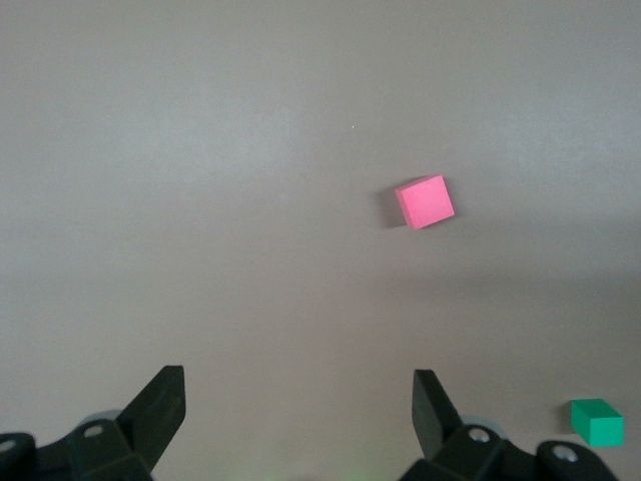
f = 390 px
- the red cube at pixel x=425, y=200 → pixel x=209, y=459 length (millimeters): 582
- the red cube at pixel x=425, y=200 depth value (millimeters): 538
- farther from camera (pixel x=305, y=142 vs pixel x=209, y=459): pixel x=209, y=459
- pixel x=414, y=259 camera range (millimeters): 613
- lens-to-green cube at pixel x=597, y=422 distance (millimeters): 600
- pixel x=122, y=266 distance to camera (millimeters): 634
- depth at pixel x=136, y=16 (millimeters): 567
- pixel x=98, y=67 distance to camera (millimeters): 582
